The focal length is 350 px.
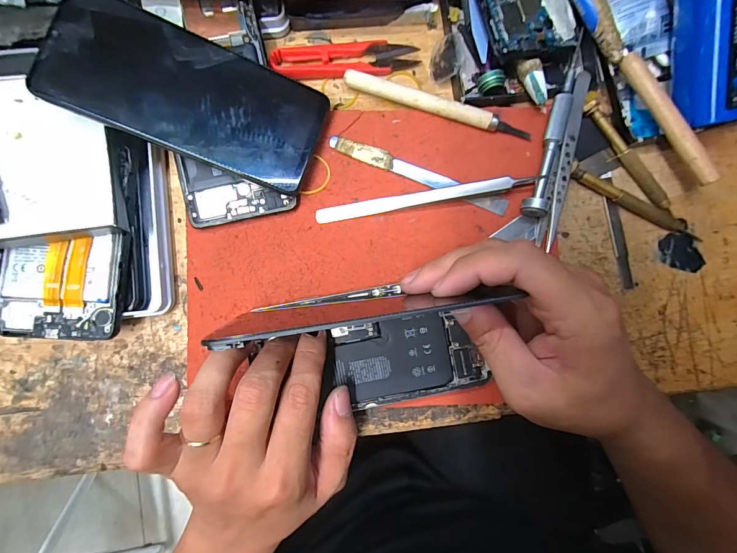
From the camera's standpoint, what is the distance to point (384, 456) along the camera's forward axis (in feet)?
1.281

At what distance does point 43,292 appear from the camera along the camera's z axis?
212 millimetres

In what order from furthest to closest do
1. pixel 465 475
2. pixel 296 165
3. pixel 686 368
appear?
pixel 465 475 > pixel 686 368 > pixel 296 165

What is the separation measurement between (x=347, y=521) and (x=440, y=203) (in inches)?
12.78

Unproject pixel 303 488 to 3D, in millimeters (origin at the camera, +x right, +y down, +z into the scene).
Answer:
(-35, 115, 190)

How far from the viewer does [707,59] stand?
0.220 metres

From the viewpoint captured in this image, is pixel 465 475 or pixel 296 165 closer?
pixel 296 165

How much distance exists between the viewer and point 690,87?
0.233 meters

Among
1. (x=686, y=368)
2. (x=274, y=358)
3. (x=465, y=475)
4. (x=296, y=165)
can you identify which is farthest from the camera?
(x=465, y=475)

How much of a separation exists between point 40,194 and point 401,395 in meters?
0.261

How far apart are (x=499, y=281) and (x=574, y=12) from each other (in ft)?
0.677

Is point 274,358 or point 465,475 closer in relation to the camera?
point 274,358

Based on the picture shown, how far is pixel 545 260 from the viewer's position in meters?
0.157

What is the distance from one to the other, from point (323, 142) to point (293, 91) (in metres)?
0.036

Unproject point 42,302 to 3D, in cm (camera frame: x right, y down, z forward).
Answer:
(-20.0, 1.6, 21.2)

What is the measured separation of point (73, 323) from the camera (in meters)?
0.212

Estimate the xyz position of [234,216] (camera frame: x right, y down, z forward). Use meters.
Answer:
(-0.089, -0.040, 0.231)

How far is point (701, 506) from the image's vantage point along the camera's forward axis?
0.670 ft

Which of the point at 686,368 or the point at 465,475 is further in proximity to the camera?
the point at 465,475

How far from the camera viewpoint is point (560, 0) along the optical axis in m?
0.230

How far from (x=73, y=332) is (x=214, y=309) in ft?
0.266

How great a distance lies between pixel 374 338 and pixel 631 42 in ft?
0.871

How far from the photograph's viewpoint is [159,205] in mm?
231
